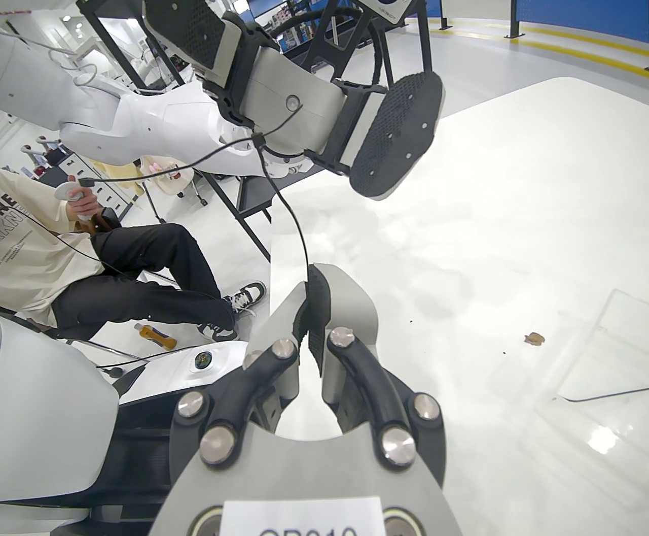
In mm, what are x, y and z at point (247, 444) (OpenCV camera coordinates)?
(-16, 43, 60)

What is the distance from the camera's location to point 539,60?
1.363m

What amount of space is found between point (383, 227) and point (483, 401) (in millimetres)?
216

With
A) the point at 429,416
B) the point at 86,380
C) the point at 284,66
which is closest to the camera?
the point at 429,416

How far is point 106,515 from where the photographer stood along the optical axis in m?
0.498

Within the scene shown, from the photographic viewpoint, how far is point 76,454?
28.7 cm

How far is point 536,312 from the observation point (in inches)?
7.96

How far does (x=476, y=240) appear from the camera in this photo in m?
0.264

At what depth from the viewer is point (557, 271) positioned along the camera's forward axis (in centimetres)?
21.3

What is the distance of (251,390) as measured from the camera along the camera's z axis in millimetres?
74

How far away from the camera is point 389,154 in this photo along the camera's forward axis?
0.131 m

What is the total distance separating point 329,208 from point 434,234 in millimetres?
170

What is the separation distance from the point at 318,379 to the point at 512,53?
2554 millimetres

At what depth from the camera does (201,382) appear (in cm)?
55.5

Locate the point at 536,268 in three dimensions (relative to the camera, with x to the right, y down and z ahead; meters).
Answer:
(0.213, 0.000, 0.222)

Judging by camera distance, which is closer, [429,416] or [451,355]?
[429,416]

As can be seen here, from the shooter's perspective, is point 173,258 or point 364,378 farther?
point 173,258

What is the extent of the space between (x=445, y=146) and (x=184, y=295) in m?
0.752

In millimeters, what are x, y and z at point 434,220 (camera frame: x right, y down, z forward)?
(150, -59, 302)

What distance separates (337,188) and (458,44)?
109.29 inches

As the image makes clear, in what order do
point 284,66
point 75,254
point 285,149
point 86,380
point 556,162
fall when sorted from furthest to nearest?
1. point 75,254
2. point 86,380
3. point 556,162
4. point 285,149
5. point 284,66

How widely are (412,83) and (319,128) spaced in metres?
0.061

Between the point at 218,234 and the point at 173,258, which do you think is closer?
the point at 173,258
